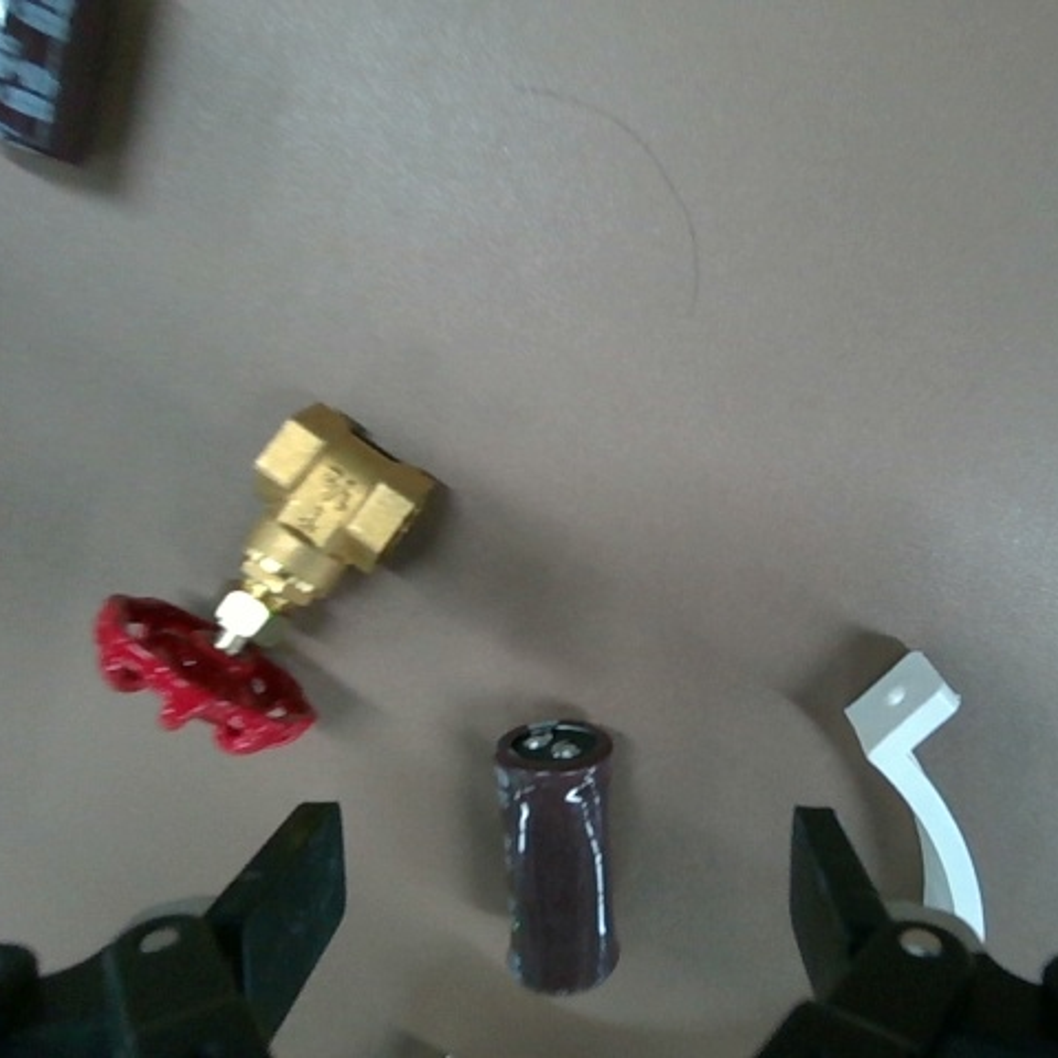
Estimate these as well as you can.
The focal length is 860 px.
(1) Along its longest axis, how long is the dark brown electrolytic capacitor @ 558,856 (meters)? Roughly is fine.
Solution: close to 0.07 m
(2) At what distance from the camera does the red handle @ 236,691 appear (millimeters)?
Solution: It's 186 mm away.
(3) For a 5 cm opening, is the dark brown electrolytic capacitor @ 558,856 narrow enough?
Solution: yes
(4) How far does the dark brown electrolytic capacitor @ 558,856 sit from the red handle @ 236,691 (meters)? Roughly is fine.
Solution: The distance is about 0.08 m.
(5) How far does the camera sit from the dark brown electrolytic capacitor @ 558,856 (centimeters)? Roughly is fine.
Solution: 20 cm from the camera.
